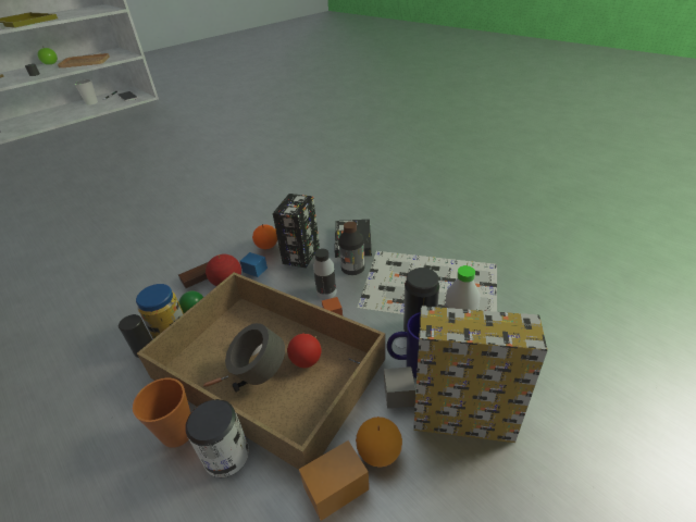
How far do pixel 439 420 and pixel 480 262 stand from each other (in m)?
0.474

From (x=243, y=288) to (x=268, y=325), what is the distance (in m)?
0.109

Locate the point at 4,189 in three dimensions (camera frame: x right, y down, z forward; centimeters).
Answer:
(-120.5, -25.0, 152.4)

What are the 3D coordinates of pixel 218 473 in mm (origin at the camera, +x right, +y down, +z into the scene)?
(-202, 331, 675)

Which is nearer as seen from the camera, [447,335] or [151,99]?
[447,335]

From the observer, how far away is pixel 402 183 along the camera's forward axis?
54.61 inches

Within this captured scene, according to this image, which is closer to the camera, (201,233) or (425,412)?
(425,412)

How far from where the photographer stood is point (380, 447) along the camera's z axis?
0.648m

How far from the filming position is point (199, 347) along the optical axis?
2.946ft

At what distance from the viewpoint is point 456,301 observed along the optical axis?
2.529 ft

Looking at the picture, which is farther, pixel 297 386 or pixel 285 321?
pixel 285 321

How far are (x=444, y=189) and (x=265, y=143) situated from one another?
0.758 meters

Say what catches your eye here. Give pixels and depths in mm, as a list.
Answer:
- cylinder (135, 333): 848 mm
- box (476, 371): 607 mm
- jar (158, 308): 855 mm

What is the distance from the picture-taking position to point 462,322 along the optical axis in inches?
23.70

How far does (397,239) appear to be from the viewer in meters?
1.152

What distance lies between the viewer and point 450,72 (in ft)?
7.446

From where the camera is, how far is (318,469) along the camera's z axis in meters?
0.631

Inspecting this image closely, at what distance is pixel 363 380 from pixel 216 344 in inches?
12.95
